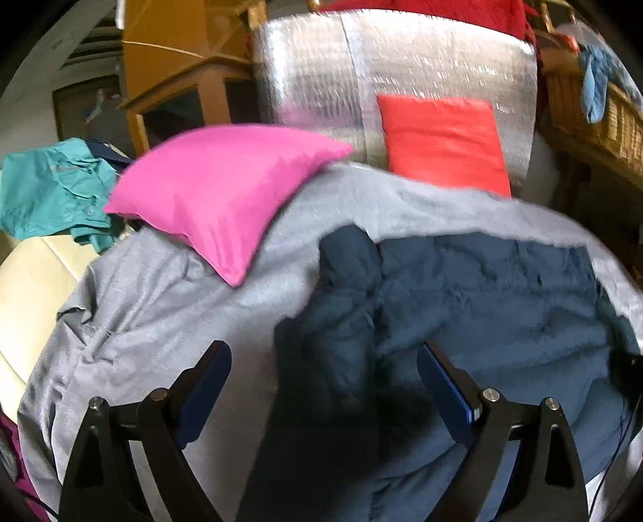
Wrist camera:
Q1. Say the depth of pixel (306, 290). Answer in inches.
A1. about 12.7 inches

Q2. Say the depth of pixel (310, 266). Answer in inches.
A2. about 14.1 inches

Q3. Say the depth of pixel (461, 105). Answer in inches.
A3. about 21.7 inches

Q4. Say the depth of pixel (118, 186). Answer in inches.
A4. about 12.7 inches

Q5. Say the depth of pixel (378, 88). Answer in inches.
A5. about 24.4 inches

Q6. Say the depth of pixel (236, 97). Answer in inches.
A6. about 24.0 inches

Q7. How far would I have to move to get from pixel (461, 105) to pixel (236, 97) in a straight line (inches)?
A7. about 28.6 inches

